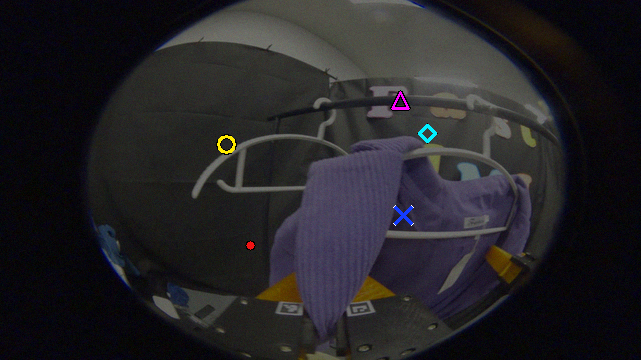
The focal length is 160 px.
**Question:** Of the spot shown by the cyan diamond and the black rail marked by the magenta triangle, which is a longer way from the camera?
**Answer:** That would be the spot shown by the cyan diamond.

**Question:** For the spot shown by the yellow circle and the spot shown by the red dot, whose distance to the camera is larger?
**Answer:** It would be the spot shown by the red dot.

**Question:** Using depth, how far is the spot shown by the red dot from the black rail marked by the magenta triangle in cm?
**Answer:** About 103.6 cm.

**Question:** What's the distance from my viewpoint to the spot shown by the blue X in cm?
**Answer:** Close to 13.0 cm.

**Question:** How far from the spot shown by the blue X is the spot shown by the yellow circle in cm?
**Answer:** About 86.6 cm, straight-line.

